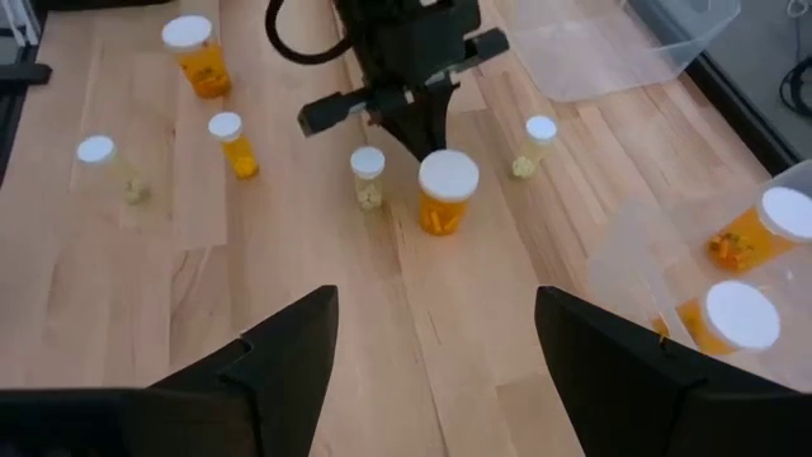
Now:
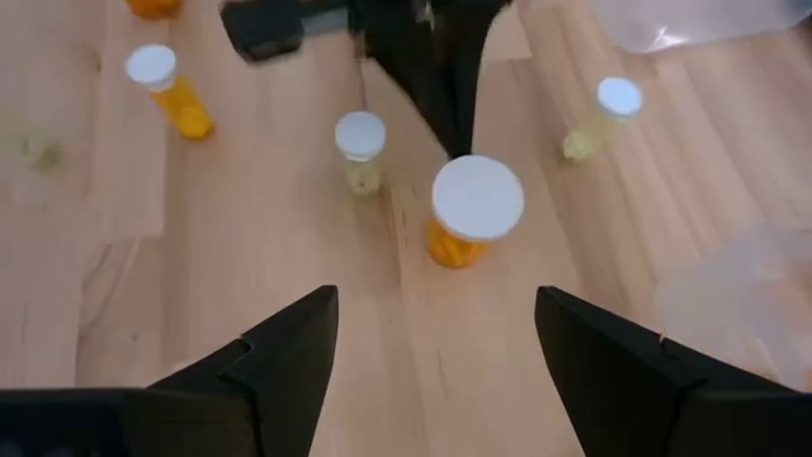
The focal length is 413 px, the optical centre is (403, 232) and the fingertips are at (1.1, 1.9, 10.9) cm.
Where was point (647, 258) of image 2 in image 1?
[580, 241]
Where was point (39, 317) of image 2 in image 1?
[142, 304]
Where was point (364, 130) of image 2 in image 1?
[370, 158]
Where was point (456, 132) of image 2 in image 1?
[433, 148]
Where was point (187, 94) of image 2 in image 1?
[244, 145]
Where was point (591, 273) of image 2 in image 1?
[540, 254]
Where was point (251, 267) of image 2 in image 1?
[292, 262]
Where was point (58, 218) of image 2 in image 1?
[152, 236]
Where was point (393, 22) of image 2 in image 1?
[394, 103]
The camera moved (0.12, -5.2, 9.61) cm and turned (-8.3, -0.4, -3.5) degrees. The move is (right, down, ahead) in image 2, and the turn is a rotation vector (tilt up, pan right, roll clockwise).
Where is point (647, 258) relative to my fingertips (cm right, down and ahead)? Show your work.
Same point in image 1: (580, 241)
Lens distortion: small
With the camera's turn undone = (580, 241) rotated by (8.3, 0.4, 3.5) degrees = (585, 192)
Parallax in y = 192 − 258 = -66 px
Pixels from centre = 192 − 232 = -40 px
Depth = (focal length × move down − pixels from centre × move ahead) ÷ parallax = (413 × (-5.2) − (-40) × 9.61) ÷ (-66) = (-2147.6 − (-384.4)) ÷ (-66) = -1763.2 ÷ (-66) = 26.7 cm
Right of the camera ≈ 15.9 cm
Down from the camera ≈ 1.7 cm
Offset = (right, down, depth) − fingertips = (15.9, 1.7, 26.7) − (1.1, 1.9, 10.9) = (14.8, -0.2, 15.8) cm
Between the fingers? no
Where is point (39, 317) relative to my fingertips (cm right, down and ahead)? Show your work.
Same point in image 1: (142, 304)
Lens distortion: small
With the camera's turn undone = (142, 304) rotated by (8.3, 0.4, 3.5) degrees = (147, 228)
Parallax in x = 147 − 39 = 108 px
Pixels from centre = 147 − 403 = -256 px
Depth = (focal length × move right − pixels from centre × move ahead) ÷ parallax = (413 × 0.12 − (-256) × 9.61) ÷ 108 = (49.56 − (-2460.16)) ÷ 108 = 2509.72 ÷ 108 = 23.2 cm
Right of the camera ≈ -20.7 cm
Down from the camera ≈ 4.8 cm
Offset = (right, down, depth) − fingertips = (-20.7, 4.8, 23.2) − (1.1, 1.9, 10.9) = (-21.8, 2.9, 12.3) cm
Between the fingers? no
